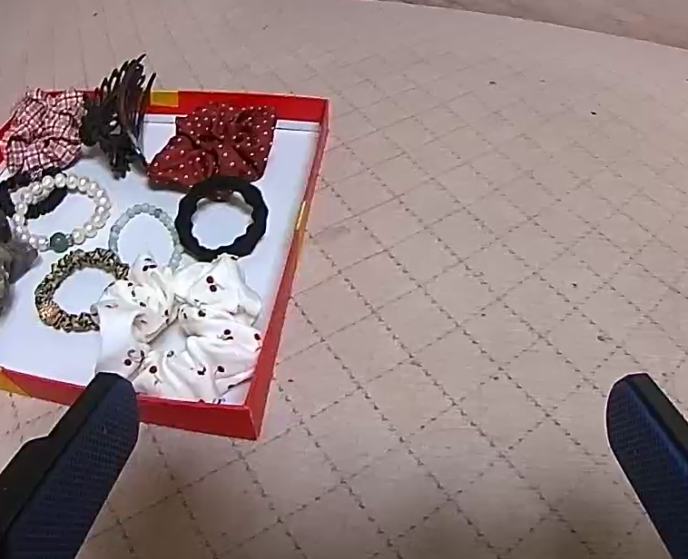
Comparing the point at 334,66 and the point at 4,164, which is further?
the point at 334,66

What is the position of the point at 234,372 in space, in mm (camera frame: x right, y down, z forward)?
(-49, 42, 247)

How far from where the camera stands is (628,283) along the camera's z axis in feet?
1.039

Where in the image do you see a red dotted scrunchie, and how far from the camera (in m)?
[221, 146], 0.344 m

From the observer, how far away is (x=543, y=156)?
403 mm

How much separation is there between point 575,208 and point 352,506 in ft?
0.839

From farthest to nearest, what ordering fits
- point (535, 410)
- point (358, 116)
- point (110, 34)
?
point (110, 34), point (358, 116), point (535, 410)

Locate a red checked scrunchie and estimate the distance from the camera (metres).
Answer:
(44, 142), 0.372 metres

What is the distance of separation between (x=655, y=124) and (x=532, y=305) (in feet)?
0.870

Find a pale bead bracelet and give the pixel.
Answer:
(148, 232)

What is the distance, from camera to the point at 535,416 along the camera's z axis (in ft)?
0.841

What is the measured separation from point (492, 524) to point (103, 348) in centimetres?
18.5

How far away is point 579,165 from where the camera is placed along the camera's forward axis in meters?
0.397

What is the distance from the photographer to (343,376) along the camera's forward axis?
0.275 meters

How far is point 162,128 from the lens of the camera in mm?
416

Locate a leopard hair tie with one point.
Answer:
[80,291]

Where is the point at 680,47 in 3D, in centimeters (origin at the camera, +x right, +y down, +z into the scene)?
(44.0, -29.4, 58.7)

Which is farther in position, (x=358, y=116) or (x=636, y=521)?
(x=358, y=116)

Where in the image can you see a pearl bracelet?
(62, 210)

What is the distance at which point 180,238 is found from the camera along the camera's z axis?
31.8cm

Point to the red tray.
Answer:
(302,191)

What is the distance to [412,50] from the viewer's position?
0.520 m

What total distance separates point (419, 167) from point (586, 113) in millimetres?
179
